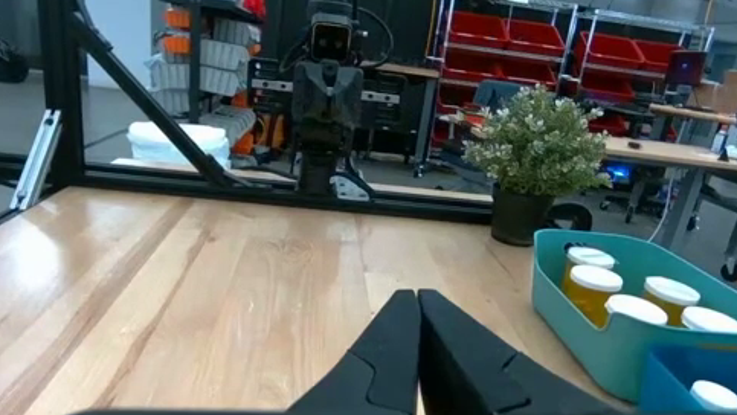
camera depth of the surface at <371, 217> (cm)	75.1
distance camera to the surface at <649, 342> (cm)	35.4
nearer to lens (the surface at <533, 121> / the surface at <624, 78>)	surface at <533, 121>
range to the surface at <112, 405> (cm)	31.5
the surface at <342, 81> z-depth (cm)	55.3
range to the surface at <315, 48> (cm)	59.4
